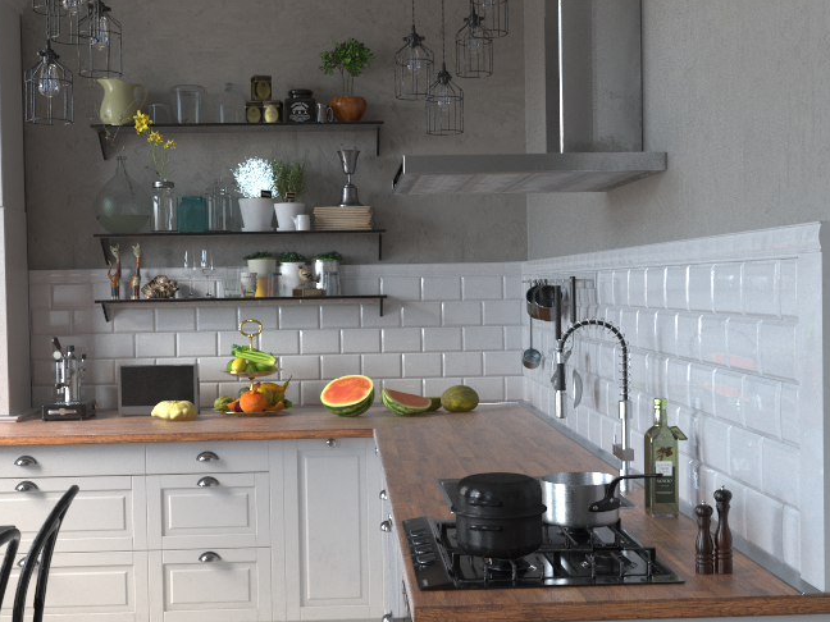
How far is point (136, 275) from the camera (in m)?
5.178
